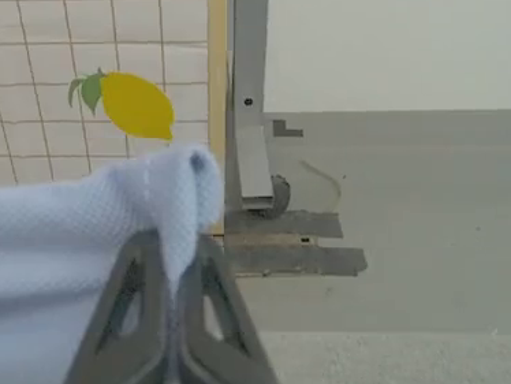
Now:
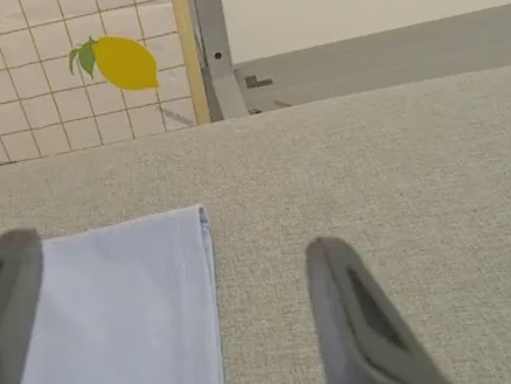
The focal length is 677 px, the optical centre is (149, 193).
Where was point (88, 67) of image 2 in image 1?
[90, 102]
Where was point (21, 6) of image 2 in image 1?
[20, 16]
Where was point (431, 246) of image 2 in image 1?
out of view
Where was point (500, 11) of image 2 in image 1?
out of view
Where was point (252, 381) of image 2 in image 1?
out of view
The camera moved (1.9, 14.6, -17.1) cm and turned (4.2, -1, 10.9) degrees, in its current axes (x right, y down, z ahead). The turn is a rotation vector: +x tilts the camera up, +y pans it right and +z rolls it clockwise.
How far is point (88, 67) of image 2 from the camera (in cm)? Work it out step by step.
Match in image 1: (90, 102)
Lens distortion: small
Corrected for the turn = (90, 102) rotated by (-4.2, 1, -10.9) degrees = (91, 163)
Parallax in y = 163 - 67 = 96 px
Pixels from centre = 163 - 193 = -30 px
Depth = (focal length * move down - pixels from centre * move ahead) / parallax = (677 * 14.6 - (-30) * (-17.1)) / 96 = (9884.2 - 513) / 96 = 9371.2 / 96 = 97.6 cm
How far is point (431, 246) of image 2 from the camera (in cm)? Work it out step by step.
Match in image 1: out of view, so can't triangulate
Depth by eye ~ 32.1 cm
